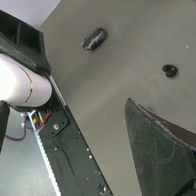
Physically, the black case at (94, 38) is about 6.7 cm in length.
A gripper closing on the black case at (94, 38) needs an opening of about 3.7 cm.
